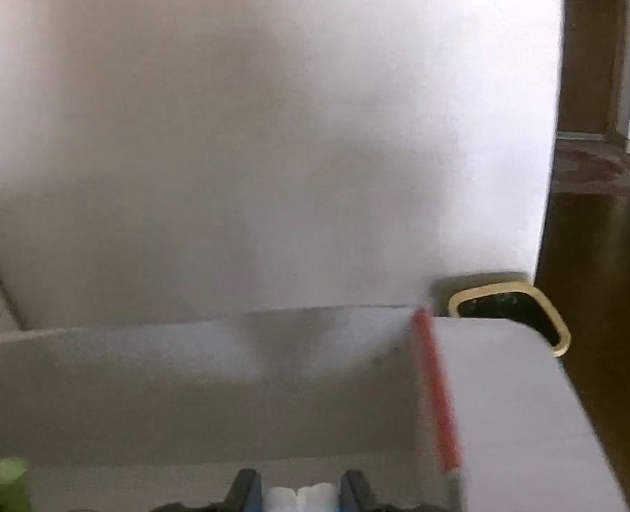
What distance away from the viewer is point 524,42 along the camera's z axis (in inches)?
35.46

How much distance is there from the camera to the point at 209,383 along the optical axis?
0.259 m

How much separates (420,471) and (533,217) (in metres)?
0.999

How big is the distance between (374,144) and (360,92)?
11.1 centimetres

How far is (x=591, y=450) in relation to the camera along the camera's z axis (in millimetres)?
277

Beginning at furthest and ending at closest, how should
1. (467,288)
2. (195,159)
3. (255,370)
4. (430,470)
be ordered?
(467,288) > (195,159) > (255,370) > (430,470)

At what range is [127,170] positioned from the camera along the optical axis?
104.3 centimetres

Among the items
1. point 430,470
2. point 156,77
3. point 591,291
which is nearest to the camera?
point 430,470

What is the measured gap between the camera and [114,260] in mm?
1159

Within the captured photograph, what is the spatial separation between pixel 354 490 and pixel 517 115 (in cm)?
102.1

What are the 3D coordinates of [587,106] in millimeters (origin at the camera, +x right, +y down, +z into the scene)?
(1455, -868, 2515)

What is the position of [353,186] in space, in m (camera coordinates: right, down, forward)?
(0.079, -0.144, 1.081)

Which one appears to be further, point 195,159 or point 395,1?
point 195,159

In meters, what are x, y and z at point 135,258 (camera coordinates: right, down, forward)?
(-0.406, -0.004, 1.158)

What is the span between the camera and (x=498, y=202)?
110.2 centimetres

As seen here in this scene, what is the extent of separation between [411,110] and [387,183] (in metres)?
0.165

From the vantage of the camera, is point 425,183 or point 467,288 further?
point 467,288

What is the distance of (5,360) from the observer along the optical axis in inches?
9.78

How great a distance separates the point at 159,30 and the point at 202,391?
32.78 inches

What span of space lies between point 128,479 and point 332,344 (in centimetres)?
16.0

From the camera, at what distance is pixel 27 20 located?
0.848 metres

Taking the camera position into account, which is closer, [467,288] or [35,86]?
[35,86]

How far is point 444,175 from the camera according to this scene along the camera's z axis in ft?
3.506
